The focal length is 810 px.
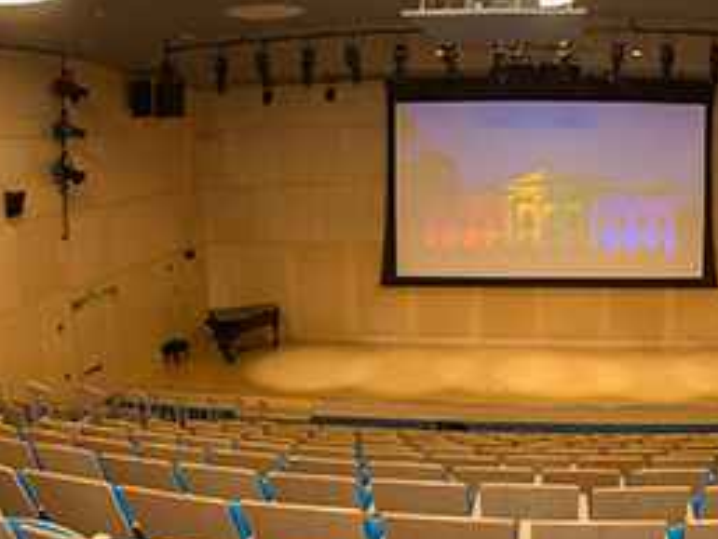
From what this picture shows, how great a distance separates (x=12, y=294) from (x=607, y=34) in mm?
9807

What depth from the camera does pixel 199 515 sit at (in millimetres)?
3608

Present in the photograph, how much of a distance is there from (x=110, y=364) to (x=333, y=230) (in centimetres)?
486

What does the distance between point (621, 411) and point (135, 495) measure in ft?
32.9

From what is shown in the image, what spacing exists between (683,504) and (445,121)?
12.2 metres

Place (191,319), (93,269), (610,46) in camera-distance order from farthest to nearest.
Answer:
(191,319)
(93,269)
(610,46)

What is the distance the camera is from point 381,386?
564 inches

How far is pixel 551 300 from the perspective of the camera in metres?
16.0

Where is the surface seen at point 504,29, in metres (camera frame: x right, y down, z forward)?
(0.96, -1.56, 5.19)

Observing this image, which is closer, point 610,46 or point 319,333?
point 610,46

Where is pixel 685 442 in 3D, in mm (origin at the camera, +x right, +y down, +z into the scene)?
(3877, 2057, 9036)

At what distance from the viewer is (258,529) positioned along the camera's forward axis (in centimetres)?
347

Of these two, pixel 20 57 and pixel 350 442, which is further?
pixel 20 57

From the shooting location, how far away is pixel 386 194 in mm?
16404

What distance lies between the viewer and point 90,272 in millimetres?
14762

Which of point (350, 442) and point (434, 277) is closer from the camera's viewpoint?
point (350, 442)

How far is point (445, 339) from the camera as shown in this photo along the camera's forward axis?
54.8 feet

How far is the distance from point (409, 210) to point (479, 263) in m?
1.74

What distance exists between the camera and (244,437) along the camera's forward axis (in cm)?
889

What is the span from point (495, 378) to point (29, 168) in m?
8.24

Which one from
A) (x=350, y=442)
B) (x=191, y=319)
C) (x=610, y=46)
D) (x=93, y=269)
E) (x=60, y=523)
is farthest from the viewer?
(x=191, y=319)

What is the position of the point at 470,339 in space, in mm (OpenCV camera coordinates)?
(2381, 1446, 16584)

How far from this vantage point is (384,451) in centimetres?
744
